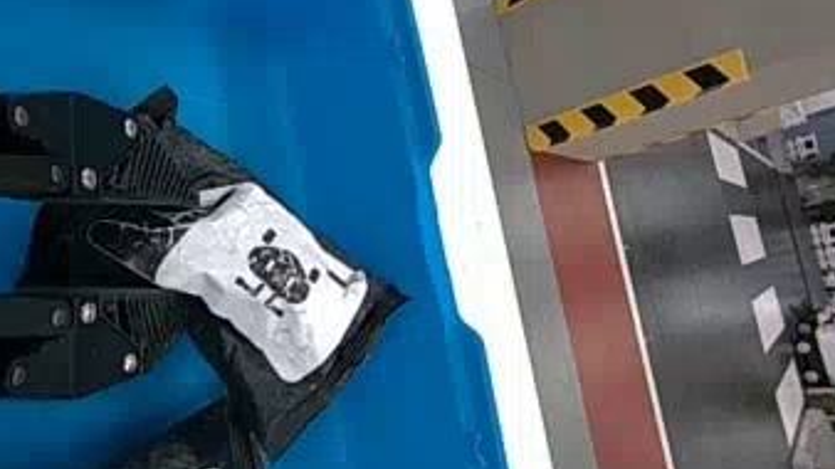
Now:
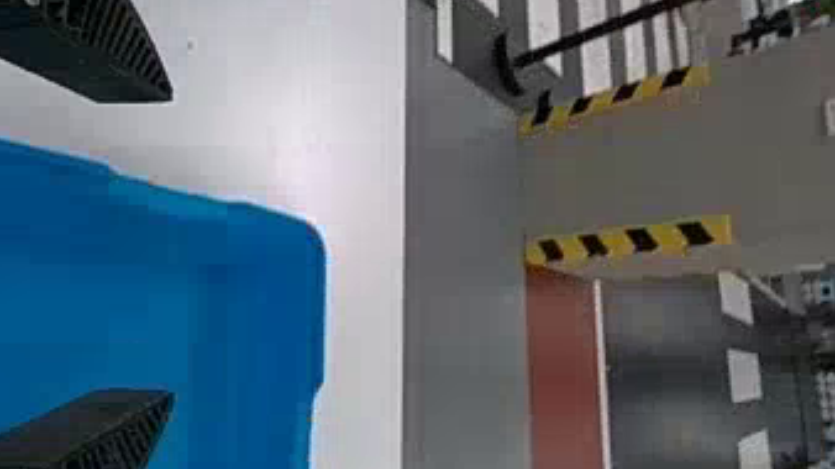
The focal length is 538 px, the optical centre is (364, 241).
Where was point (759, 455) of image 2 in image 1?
[772, 311]
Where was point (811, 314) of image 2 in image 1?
[798, 170]
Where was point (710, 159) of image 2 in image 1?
out of view
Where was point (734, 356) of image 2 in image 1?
[736, 221]
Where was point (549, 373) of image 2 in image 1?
[573, 261]
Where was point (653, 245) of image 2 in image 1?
[664, 101]
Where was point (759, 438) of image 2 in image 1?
[769, 295]
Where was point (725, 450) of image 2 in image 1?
[742, 311]
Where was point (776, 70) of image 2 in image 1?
out of view
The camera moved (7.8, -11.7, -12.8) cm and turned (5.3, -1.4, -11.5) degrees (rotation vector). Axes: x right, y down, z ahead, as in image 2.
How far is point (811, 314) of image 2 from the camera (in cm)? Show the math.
Match in image 1: (798, 170)
Lens distortion: small
Corrected for the turn = (798, 170) rotated by (-5.3, 1.4, 11.5) degrees = (820, 310)
Disparity in x = 820 - 811 = 9 px, too small to triangulate
Depth: about 1042.1 cm
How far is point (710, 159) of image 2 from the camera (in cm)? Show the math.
Match in image 1: out of view, so can't triangulate
Depth: about 198.8 cm
